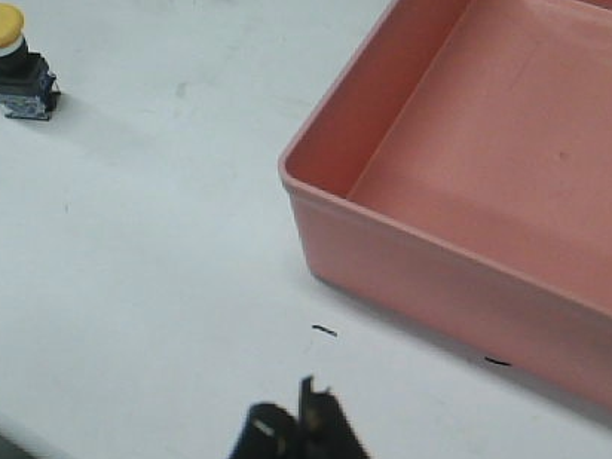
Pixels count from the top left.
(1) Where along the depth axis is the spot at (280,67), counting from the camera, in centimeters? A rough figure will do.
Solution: 54 centimeters
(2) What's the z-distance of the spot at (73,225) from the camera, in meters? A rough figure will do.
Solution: 0.47 meters
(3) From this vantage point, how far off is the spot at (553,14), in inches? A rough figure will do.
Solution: 22 inches
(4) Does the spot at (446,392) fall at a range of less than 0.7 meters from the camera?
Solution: yes
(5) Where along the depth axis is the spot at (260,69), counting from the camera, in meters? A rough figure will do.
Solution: 0.54 meters
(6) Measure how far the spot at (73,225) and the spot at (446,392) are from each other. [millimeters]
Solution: 254 millimeters
